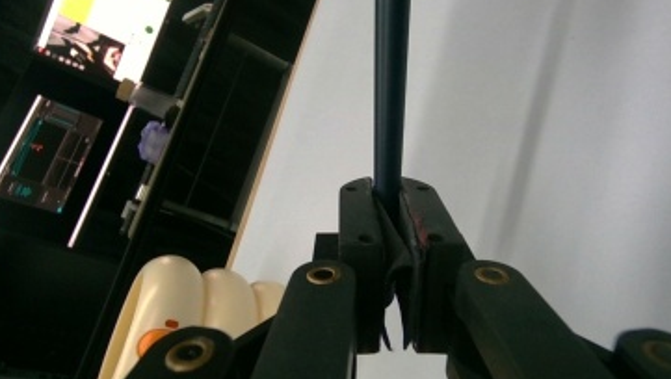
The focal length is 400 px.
Prompt: What's the distance between the surface at x=39, y=350 and the surface at x=184, y=155?
Response: Measured point to point, the surface at x=39, y=350 and the surface at x=184, y=155 are 0.96 meters apart.

Prompt: What's the distance between the surface at x=170, y=257 and the surface at x=447, y=151?
Response: Measured point to point, the surface at x=170, y=257 and the surface at x=447, y=151 are 0.17 meters apart.

Prompt: What's the distance between the surface at x=127, y=173 and the surface at x=114, y=290?
Response: Measured point to point, the surface at x=127, y=173 and the surface at x=114, y=290 are 0.66 meters apart.

Prompt: Checking: how far is the surface at x=127, y=173 from my camera right now?
Response: The photo places the surface at x=127, y=173 at a depth of 1.55 meters.

Prompt: Report the depth value at the surface at x=447, y=151.
Response: The range from the camera to the surface at x=447, y=151 is 0.20 meters.

Prompt: Guess how far the surface at x=170, y=257 is from the lens.
Response: From the viewpoint of this photo, the surface at x=170, y=257 is 0.24 meters away.

Prompt: How far from the camera would you say the surface at x=127, y=2 is?
Response: The estimated depth of the surface at x=127, y=2 from the camera is 1.52 meters.

Prompt: i need the depth for the surface at x=39, y=350
Response: The estimated depth of the surface at x=39, y=350 from the camera is 1.61 meters.

